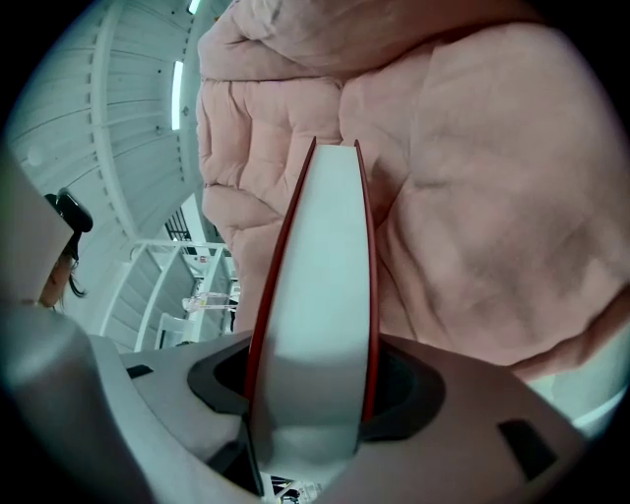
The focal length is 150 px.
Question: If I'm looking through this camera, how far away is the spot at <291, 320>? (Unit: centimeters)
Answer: 8

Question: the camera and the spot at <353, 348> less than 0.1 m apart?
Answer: Yes

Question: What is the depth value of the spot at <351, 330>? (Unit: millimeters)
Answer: 79

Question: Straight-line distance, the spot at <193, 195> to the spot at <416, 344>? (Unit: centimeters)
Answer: 454

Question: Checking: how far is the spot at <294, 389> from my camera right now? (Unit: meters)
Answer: 0.06

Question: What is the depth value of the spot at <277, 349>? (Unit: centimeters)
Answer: 7

